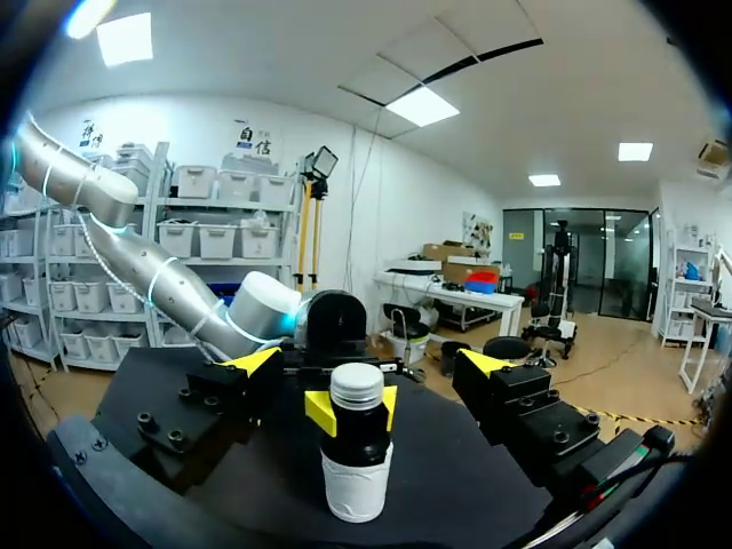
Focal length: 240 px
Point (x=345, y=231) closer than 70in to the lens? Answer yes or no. no
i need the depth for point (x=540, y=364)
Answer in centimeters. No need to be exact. 185
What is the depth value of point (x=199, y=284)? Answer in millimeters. 330
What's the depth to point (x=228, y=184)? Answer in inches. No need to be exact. 57
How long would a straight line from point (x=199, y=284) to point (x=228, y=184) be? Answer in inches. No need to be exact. 59
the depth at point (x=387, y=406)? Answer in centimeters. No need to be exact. 17
